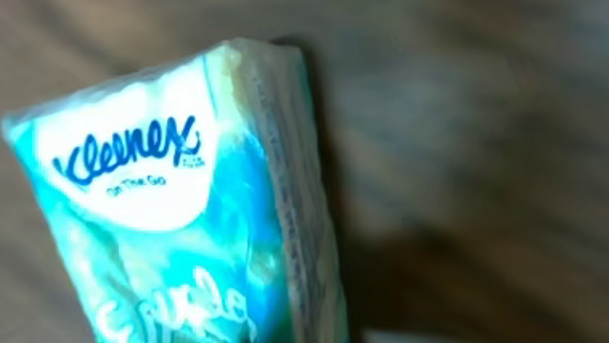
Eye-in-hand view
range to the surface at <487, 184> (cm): 9.5
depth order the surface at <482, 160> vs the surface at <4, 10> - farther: surface at <4, 10>
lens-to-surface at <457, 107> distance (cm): 9.4
